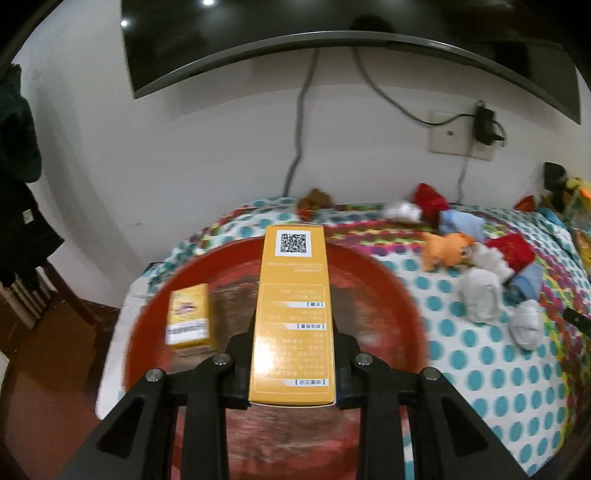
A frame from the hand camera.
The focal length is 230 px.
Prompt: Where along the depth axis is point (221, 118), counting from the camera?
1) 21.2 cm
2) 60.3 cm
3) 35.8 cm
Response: 3) 35.8 cm

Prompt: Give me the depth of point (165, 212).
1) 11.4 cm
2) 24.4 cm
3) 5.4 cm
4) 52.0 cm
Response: 4) 52.0 cm

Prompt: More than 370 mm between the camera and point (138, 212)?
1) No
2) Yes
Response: 2) Yes

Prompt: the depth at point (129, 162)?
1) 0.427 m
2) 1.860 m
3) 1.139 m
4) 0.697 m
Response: 1) 0.427 m

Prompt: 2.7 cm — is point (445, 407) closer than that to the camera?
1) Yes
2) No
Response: 2) No

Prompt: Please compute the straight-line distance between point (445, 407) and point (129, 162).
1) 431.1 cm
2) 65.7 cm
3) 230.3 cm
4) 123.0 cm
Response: 2) 65.7 cm

